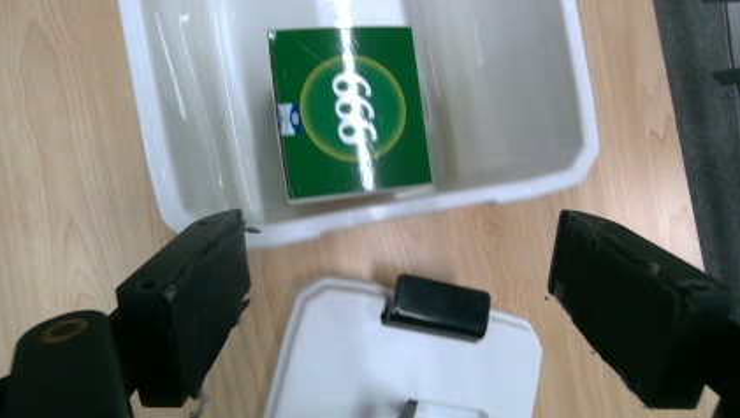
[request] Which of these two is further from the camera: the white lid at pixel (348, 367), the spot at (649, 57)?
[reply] spot at (649, 57)
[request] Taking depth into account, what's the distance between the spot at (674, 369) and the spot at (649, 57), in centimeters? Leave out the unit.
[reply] 36.1
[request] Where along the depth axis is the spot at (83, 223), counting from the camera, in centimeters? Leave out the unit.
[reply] 24.0
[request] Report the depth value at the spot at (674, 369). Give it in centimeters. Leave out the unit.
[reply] 6.4
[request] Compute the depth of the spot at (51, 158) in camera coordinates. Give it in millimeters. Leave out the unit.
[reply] 238
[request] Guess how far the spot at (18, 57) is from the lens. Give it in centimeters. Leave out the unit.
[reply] 23.7
